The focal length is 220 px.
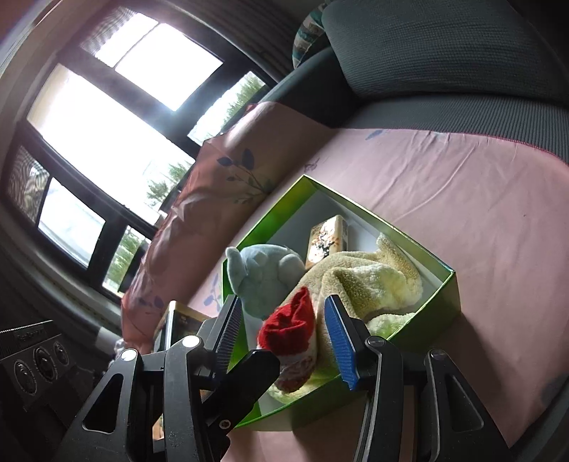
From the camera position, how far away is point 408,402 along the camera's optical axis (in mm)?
116

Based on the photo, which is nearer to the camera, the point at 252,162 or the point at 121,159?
the point at 252,162

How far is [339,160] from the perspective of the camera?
430mm

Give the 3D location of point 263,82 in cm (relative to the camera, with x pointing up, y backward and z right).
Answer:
(103.3, -112.5, -12.2)

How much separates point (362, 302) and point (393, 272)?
0.04 m

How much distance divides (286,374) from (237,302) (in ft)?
0.19

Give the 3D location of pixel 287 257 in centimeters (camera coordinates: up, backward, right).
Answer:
(-1.6, -25.3, 0.5)

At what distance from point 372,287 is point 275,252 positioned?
0.13 m

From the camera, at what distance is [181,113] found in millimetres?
1012

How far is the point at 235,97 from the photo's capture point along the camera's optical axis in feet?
3.72

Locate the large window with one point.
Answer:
(107, 117)

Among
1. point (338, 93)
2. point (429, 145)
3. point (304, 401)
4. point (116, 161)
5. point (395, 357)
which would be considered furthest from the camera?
point (116, 161)

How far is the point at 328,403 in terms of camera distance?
134 millimetres

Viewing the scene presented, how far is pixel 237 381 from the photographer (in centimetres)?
7.7

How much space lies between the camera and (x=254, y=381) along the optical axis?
8.0 cm

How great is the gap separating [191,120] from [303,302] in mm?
1297

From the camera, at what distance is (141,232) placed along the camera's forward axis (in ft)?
3.90

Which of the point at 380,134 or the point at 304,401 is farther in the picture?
the point at 380,134
